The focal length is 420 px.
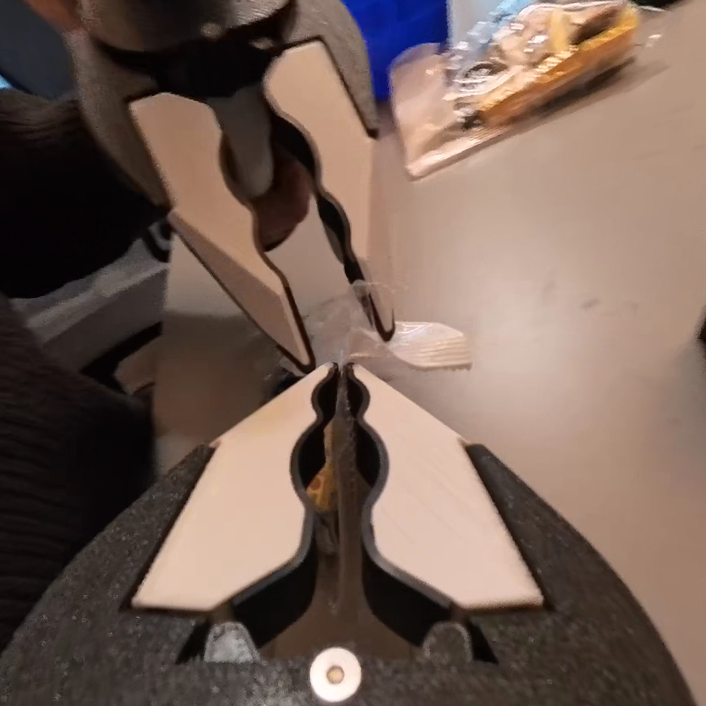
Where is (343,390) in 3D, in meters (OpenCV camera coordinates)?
(-0.003, 0.013, 0.138)

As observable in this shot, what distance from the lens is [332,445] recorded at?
5.93 inches

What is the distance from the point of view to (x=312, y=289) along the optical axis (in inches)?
12.19

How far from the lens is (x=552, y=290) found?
234 mm

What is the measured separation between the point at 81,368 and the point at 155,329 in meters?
0.09

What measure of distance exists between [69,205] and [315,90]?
8.36 inches

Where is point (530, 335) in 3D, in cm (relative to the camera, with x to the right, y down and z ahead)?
(9.1, -0.7, 21.9)

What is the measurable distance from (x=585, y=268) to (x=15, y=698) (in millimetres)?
267

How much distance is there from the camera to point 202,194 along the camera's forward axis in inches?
5.51

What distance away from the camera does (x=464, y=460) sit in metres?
0.09

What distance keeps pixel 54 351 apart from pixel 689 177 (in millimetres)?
565

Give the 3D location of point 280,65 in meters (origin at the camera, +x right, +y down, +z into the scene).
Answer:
(-0.024, -0.094, 0.155)

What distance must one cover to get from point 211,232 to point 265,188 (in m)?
0.07

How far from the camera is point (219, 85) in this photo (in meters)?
0.17

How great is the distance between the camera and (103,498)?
0.670 ft

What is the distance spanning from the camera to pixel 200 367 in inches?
11.56

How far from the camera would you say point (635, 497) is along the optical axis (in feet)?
0.50

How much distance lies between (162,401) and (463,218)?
23.9 centimetres
